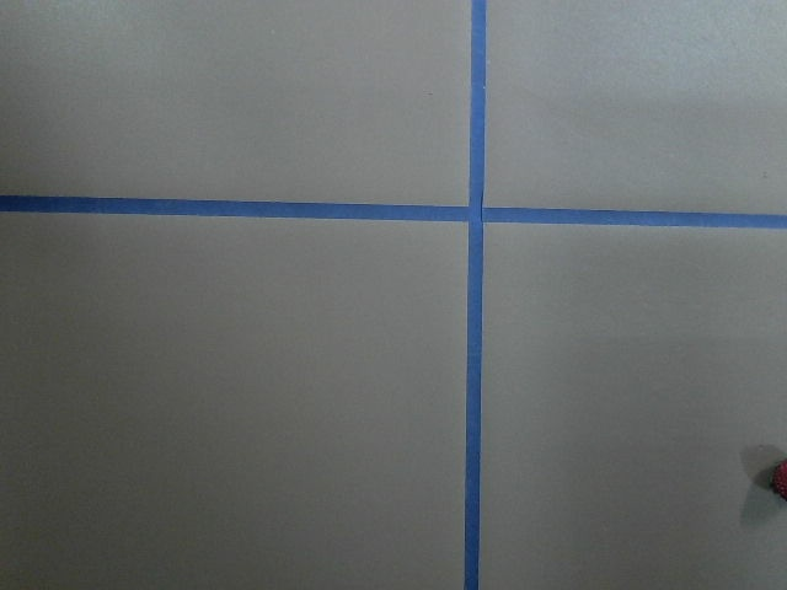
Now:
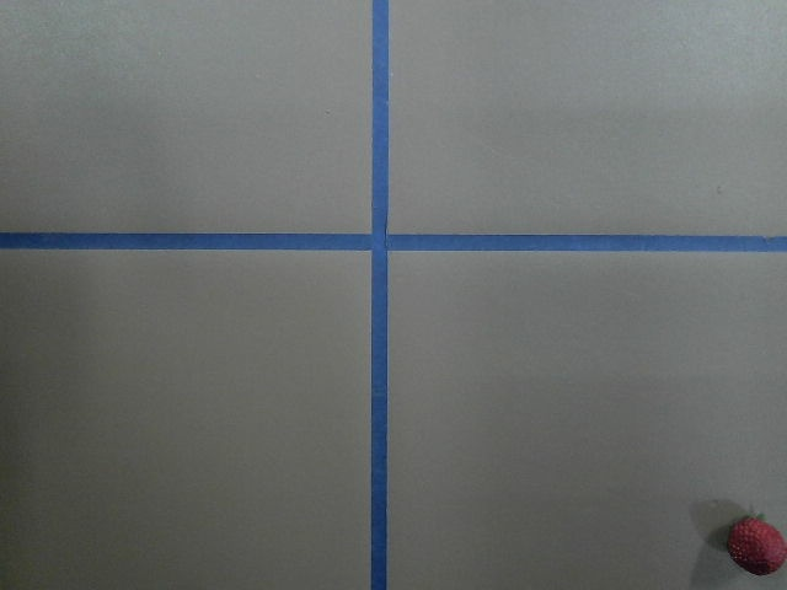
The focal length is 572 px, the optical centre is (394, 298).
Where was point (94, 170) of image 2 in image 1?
[208, 141]
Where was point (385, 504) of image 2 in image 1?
[478, 455]
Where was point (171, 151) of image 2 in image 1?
[283, 126]
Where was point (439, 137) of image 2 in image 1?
[530, 120]
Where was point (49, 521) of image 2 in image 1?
[157, 479]
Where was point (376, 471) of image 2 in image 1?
[471, 424]
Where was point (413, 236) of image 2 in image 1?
[506, 210]
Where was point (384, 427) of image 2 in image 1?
[478, 383]
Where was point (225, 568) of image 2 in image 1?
[329, 518]
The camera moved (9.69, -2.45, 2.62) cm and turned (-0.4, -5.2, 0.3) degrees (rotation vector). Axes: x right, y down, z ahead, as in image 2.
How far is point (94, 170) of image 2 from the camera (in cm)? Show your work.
Match in image 1: (208, 141)
Lens distortion: small
With the camera's turn undone = (208, 141) rotated by (0.4, 5.2, -0.3) degrees = (263, 141)
Disparity in x = 263 - 94 = 169 px
Pixels from centre = 263 - 394 = -131 px
Depth = (focal length * move right - pixels from centre * move ahead) / disparity = (572 * 9.69 - (-131) * 2.62) / 169 = (5542.68 - (-343.22)) / 169 = 5885.9 / 169 = 34.8 cm
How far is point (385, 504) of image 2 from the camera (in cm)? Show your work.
Match in image 1: (478, 455)
Lens distortion: small
With the camera's turn undone = (478, 455) rotated by (0.4, 5.2, -0.3) degrees = (533, 453)
Disparity in x = 533 - 385 = 148 px
Pixels from centre = 533 - 394 = 139 px
Depth = (focal length * move right - pixels from centre * move ahead) / disparity = (572 * 9.69 - 139 * 2.62) / 148 = (5542.68 - 364.18) / 148 = 5178.5 / 148 = 35.0 cm
